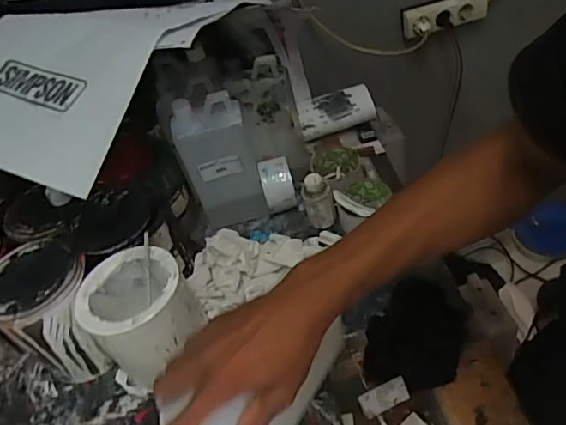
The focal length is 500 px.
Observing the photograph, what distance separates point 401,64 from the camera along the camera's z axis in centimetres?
101.5

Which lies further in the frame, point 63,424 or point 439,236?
point 63,424

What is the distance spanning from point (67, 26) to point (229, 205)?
1.037 ft

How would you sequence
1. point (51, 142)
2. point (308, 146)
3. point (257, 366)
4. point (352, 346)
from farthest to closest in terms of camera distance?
1. point (308, 146)
2. point (352, 346)
3. point (51, 142)
4. point (257, 366)

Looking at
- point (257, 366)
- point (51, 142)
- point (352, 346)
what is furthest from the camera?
point (352, 346)

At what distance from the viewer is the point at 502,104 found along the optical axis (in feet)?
3.86

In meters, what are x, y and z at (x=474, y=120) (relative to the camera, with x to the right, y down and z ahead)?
(0.485, -0.231, 1.189)

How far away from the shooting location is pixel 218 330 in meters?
0.41

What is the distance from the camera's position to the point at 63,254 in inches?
24.10

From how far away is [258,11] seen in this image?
0.68 metres

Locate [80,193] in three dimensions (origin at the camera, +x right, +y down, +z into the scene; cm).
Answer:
(-20.2, -2.2, 54.2)

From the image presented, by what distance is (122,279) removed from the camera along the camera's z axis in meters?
0.65

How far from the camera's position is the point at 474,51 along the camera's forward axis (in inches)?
42.11

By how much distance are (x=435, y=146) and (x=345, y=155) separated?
0.46 meters

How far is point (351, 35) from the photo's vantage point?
3.416 ft

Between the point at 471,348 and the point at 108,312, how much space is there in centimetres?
43.7

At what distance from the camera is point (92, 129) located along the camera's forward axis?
554 millimetres

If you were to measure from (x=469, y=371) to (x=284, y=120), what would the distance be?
43.2 centimetres

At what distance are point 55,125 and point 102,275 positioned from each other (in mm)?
172

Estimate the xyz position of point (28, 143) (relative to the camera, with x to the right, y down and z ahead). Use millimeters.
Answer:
(-257, -73, 551)

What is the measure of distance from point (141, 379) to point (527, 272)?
119.9cm

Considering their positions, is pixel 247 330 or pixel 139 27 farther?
pixel 139 27
